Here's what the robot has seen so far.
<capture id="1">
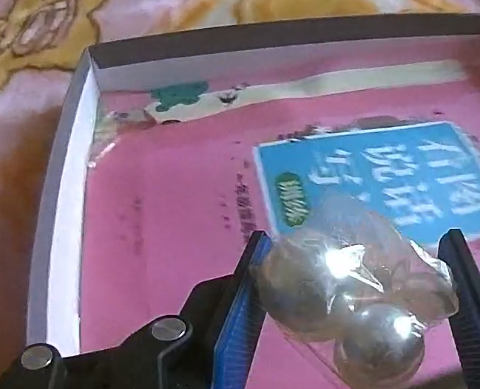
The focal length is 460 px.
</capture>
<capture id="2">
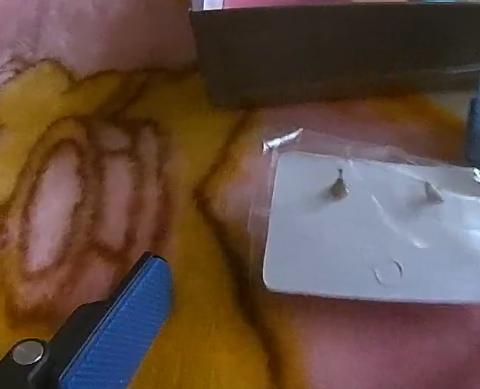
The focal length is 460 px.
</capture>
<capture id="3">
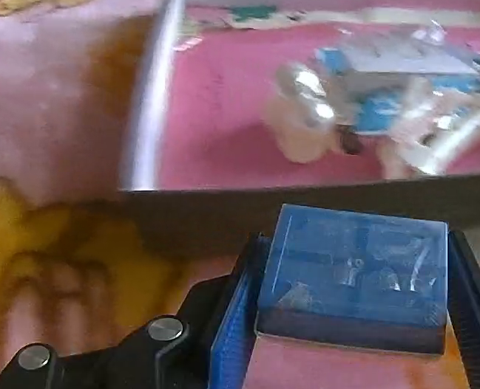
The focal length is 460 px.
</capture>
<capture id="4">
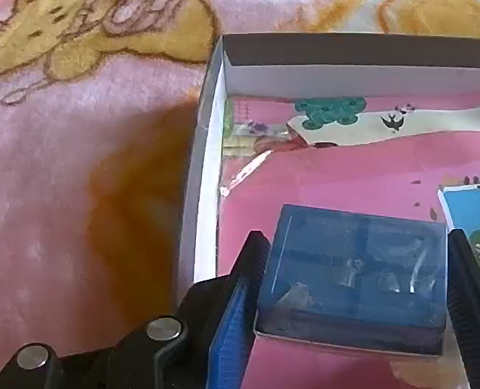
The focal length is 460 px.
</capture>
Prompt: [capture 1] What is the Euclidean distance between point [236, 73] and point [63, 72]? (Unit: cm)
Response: About 13.2 centimetres.

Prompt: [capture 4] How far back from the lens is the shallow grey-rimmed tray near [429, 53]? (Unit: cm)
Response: Maybe 21.6 centimetres.

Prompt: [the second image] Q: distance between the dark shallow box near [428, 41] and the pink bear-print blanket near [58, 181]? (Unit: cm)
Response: I'd say 13.7 centimetres.

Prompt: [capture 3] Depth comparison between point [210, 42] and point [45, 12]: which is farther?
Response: point [45, 12]

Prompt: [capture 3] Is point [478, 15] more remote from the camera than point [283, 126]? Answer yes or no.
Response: yes

